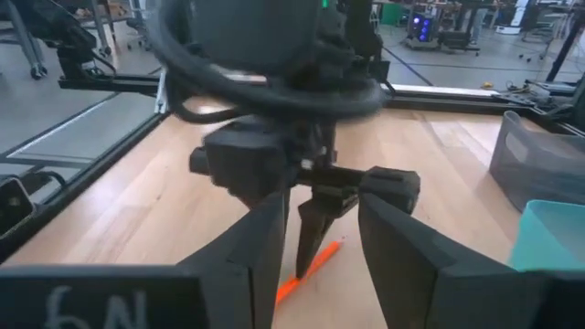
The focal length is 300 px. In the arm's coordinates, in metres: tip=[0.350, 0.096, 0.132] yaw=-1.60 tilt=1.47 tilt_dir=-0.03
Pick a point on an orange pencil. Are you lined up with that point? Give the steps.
Orange pencil: pixel (291, 284)
Going straight down, the gripper lands: below the picture
Error right in the picture ≈ -0.007 m
Error up in the picture ≈ 0.087 m
Picture right, in the arm's axes = (cos(yaw), sin(yaw)) = (cos(-1.60), sin(-1.60)) = (-0.029, -1.000)
Picture up, in the arm's axes = (-sin(yaw), cos(yaw)) = (1.000, -0.029)
Move = error right × picture right + error up × picture up = -0.007 × (-0.029, -1.000) + 0.087 × (1.000, -0.029) = (0.087, 0.004) m
New position = tip + move = (0.350, 0.096) + (0.087, 0.004) = (0.437, 0.100) m
Length of the move = √(0.087² + 0.004²) = 0.087 m
Lined up (within 0.02 m)? 0.087 ≥ 0.02, so no
